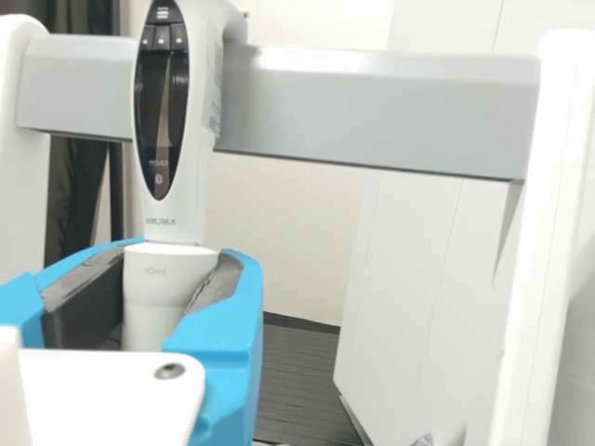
The z-distance from the camera to point x=545, y=386 is 0.153 metres.
Taking point x=27, y=20 as the reference, point x=315, y=214 is farther away by 0.804 metres.
Between point x=403, y=108 and point x=36, y=203, the more distant from the lens is point x=36, y=203.
Measured in 3D, the distance from point x=466, y=340 to point x=403, y=108 is 0.192 metres.
Of the two, point x=466, y=340 and point x=423, y=57, the one nearest the camera is point x=423, y=57.
